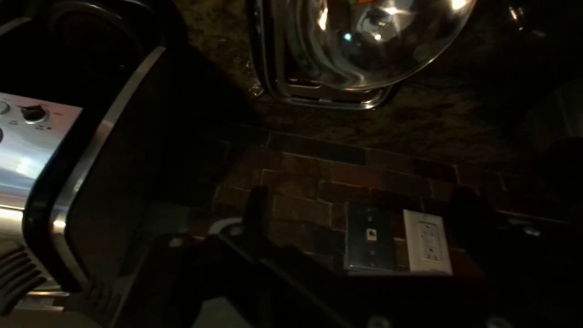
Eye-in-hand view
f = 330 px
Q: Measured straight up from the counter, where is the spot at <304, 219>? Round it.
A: Relative to the counter, the height of the spot at <304, 219> is 0.19 m.
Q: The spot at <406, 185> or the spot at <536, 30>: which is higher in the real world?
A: Of the spot at <406, 185> and the spot at <536, 30>, the spot at <406, 185> is higher.
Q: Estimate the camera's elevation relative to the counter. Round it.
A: The camera is 0.44 m above the counter.
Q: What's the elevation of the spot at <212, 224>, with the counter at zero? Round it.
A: The spot at <212, 224> is 0.22 m above the counter.
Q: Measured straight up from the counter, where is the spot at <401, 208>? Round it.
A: Measured up from the counter, the spot at <401, 208> is at 0.13 m.
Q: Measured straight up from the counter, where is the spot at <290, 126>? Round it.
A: Measured up from the counter, the spot at <290, 126> is at 0.00 m.
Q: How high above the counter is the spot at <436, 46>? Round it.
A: The spot at <436, 46> is 0.23 m above the counter.
